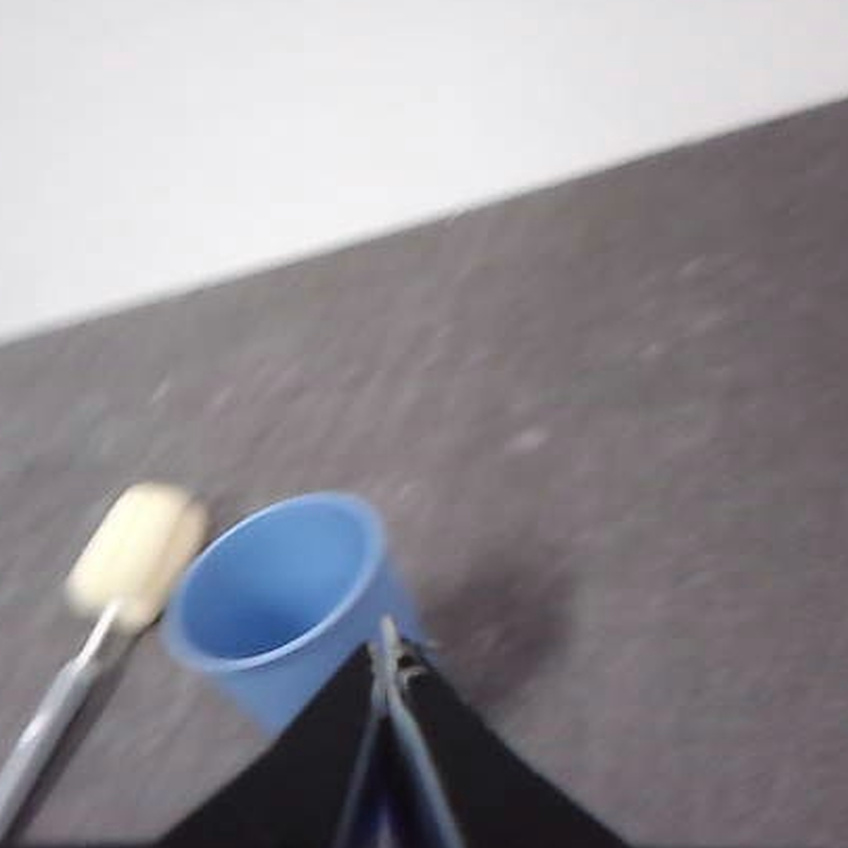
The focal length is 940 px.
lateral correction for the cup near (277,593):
left
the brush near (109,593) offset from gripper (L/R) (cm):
14.7 to the left
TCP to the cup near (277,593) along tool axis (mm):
224
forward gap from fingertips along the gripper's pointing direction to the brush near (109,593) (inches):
13.1
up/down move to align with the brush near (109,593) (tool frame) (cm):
16.4 down
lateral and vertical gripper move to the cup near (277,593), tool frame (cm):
4.4 to the left and 10.7 down
